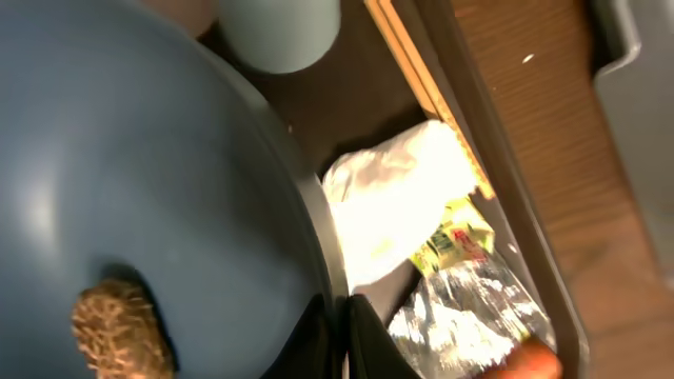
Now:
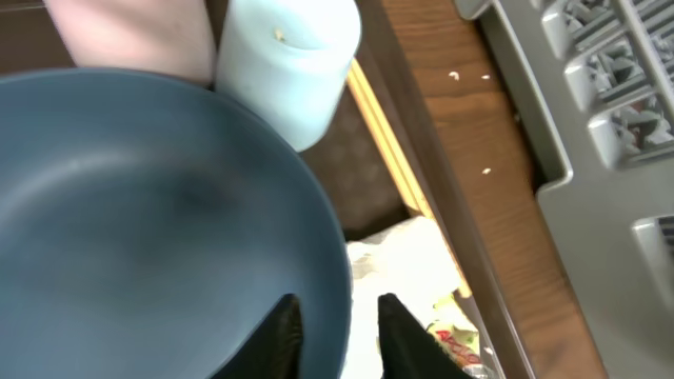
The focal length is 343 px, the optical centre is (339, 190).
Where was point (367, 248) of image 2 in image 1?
[374, 156]
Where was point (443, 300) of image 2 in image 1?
[458, 202]
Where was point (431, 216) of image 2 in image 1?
[449, 117]
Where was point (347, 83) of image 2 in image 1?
out of view
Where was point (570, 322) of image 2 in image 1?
[621, 221]
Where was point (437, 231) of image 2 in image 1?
[453, 133]
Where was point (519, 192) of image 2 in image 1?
[572, 78]
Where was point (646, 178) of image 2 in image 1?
out of view
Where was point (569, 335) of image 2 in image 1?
[618, 234]
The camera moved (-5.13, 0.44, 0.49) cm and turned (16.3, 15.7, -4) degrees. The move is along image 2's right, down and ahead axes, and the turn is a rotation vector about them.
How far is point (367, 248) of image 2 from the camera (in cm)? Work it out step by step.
Same point in image 1: (374, 156)
Lens distortion: small
Corrected for the turn = (374, 156) rotated by (-16.3, -15.7, 4) degrees = (277, 254)
Disparity in x = 277 - 367 = -90 px
Pixels from centre = 277 - 339 = -62 px
Depth = (focal length · move right - pixels from centre · move ahead) / disparity = (343 · (-5.13) - (-62) · 0.49) / (-90) = (-1759.59 - (-30.38)) / (-90) = -1729.21 / (-90) = 19.2 cm
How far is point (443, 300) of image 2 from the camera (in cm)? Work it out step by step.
Same point in image 1: (458, 202)
Lens distortion: small
Corrected for the turn = (458, 202) rotated by (-16.3, -15.7, 4) degrees = (358, 306)
Disparity in x = 358 - 443 = -85 px
Pixels from centre = 358 - 339 = 19 px
Depth = (focal length · move right - pixels from centre · move ahead) / disparity = (343 · (-5.13) - 19 · 0.49) / (-85) = (-1759.59 - 9.31) / (-85) = -1768.9 / (-85) = 20.8 cm
